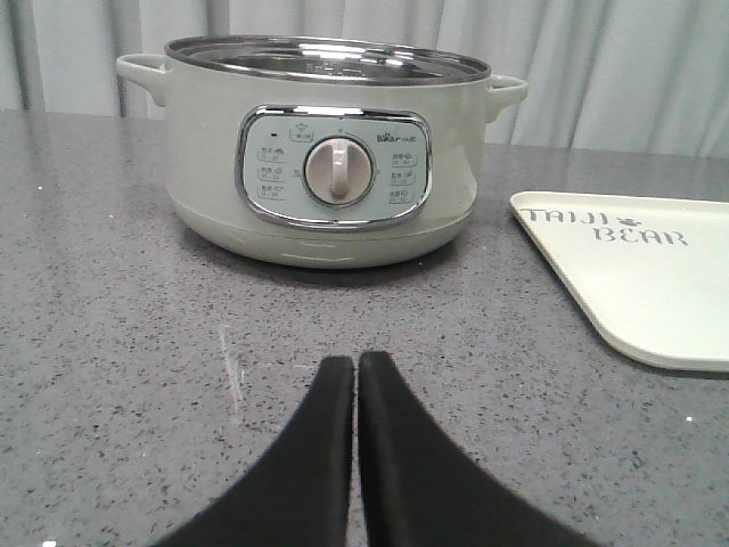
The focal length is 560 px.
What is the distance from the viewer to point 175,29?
0.727 metres

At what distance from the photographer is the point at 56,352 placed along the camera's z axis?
29.6 cm

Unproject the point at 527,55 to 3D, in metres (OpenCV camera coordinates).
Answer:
(0.231, -0.256, 0.747)

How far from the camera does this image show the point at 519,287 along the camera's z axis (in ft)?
1.303

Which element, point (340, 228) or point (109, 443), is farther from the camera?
point (340, 228)

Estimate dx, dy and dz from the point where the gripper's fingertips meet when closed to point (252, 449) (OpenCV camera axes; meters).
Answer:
(-0.043, 0.057, 0.125)

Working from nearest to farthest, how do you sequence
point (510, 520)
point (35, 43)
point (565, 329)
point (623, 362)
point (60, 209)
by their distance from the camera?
point (510, 520), point (623, 362), point (565, 329), point (60, 209), point (35, 43)

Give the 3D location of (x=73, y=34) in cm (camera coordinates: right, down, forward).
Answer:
(-35.8, -27.7, 73.3)

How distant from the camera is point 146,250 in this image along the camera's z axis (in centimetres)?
41.1

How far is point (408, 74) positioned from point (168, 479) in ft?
1.285

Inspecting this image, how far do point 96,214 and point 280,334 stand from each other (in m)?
0.231

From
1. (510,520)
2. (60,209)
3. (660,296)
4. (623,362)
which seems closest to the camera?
(510,520)

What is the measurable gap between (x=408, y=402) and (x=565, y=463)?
0.632 feet

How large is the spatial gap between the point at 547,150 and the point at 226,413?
0.636 m

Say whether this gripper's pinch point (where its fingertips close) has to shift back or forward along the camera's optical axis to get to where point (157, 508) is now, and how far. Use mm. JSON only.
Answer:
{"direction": "forward", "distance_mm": 96}

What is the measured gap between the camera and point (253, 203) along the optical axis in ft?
1.131

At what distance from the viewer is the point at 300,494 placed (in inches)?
2.71

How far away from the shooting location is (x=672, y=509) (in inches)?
9.16

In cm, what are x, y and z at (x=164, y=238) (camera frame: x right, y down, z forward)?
(-14.3, -0.8, 43.1)

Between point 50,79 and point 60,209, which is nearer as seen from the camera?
point 60,209

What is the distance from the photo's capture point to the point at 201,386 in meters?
0.280

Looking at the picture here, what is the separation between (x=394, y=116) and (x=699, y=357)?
21.4 cm

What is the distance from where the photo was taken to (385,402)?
0.306 ft

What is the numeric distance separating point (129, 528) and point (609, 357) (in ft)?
0.858

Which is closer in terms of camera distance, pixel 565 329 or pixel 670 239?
pixel 565 329

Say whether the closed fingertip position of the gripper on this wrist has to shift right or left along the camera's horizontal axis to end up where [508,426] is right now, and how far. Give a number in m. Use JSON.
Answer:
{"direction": "right", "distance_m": 0.074}

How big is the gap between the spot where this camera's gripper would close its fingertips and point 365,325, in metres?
0.220
